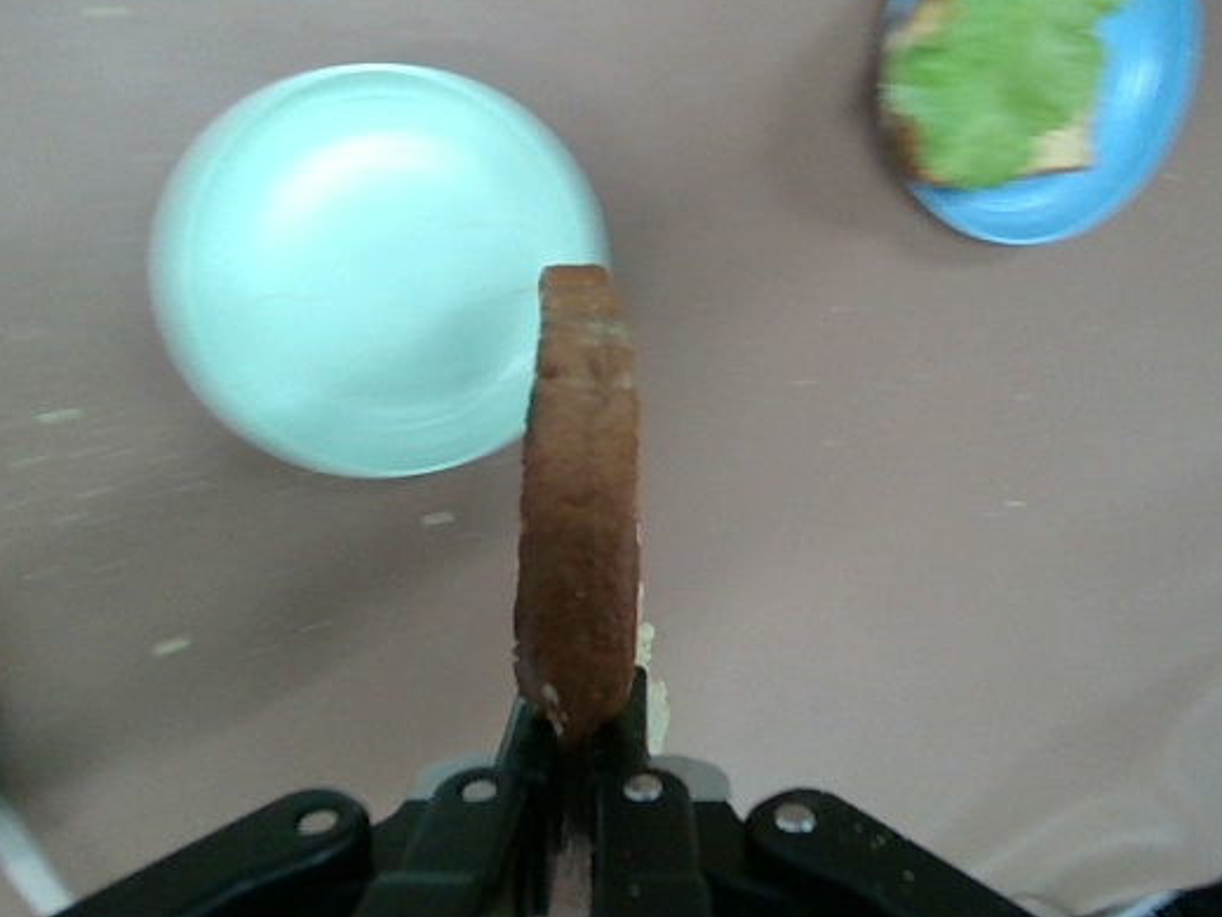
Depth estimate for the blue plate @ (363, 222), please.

Approx. 17.5 inches

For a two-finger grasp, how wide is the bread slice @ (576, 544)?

Approx. 0.7 inches

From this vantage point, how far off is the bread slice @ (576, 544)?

Approx. 5.4 inches

